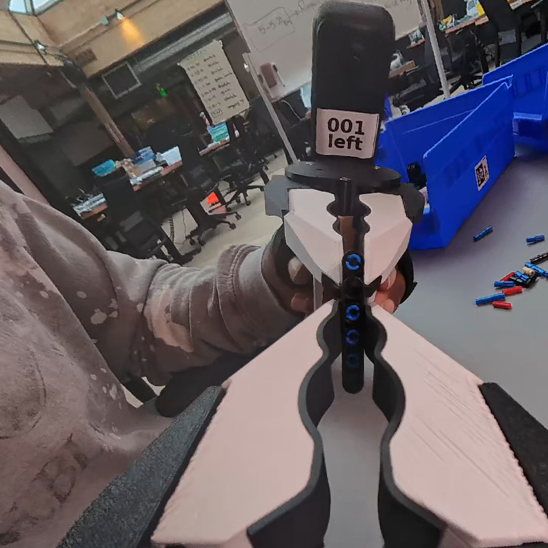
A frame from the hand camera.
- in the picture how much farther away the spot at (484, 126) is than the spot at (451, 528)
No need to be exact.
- around 17 inches
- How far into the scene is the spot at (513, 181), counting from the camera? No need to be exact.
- around 20 inches
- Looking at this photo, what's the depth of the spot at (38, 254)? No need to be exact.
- around 15 inches
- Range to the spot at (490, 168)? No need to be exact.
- around 20 inches
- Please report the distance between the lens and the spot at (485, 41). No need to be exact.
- around 187 inches
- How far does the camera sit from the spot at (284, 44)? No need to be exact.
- around 94 inches
